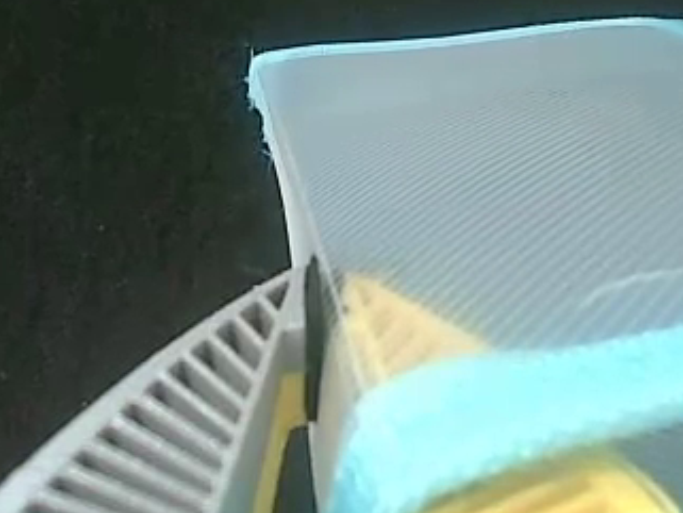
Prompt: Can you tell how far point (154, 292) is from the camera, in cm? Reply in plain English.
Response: Point (154, 292) is at a depth of 33.1 centimetres.

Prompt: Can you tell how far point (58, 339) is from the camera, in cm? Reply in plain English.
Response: Point (58, 339) is at a depth of 33.0 centimetres.

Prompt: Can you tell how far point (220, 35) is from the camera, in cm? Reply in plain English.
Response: Point (220, 35) is at a depth of 34.7 centimetres.

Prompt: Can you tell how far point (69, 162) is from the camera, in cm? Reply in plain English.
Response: Point (69, 162) is at a depth of 34.3 centimetres.

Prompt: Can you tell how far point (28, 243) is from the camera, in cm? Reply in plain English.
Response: Point (28, 243) is at a depth of 33.8 centimetres.

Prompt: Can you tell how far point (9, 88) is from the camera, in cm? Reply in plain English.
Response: Point (9, 88) is at a depth of 35.1 centimetres.

